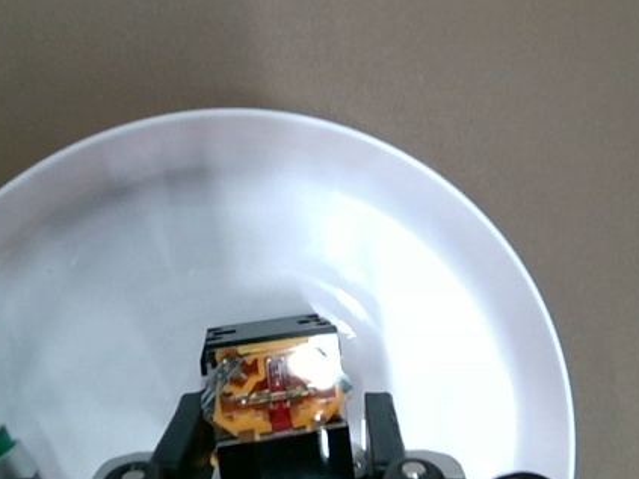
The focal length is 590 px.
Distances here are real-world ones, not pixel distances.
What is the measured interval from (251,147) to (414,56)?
58 millimetres

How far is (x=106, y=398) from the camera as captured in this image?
154 mm

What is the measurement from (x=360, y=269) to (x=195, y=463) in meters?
0.07

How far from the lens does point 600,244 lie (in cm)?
17.9

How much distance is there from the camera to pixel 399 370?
165 millimetres

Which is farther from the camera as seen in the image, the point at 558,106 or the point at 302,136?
the point at 558,106

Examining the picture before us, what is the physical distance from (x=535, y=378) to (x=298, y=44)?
11.6 cm

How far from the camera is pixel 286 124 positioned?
149 mm

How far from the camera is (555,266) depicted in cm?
17.7

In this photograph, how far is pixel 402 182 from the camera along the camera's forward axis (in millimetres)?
156

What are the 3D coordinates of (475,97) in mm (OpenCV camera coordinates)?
(46, -42, 172)

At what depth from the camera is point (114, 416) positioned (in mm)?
154

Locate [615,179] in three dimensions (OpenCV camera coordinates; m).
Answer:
(0.092, -0.019, 0.179)

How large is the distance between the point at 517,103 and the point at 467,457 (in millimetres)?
104

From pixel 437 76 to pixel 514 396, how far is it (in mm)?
95

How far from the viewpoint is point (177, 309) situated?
0.514 feet

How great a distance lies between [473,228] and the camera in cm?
15.8

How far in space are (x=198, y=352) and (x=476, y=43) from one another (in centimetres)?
12.0

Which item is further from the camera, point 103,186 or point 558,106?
point 558,106

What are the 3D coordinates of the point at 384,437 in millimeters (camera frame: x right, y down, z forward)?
(15, 46, 137)
